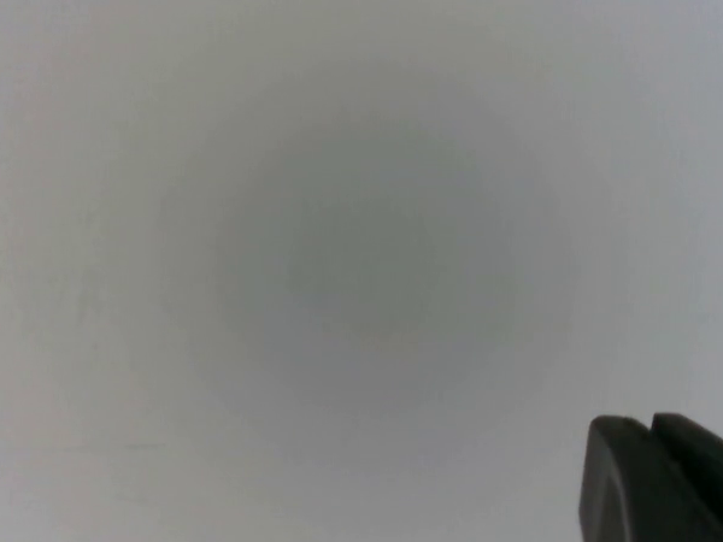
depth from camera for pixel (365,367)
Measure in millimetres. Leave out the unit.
321
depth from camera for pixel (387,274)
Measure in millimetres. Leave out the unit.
320
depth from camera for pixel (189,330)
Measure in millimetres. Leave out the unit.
315
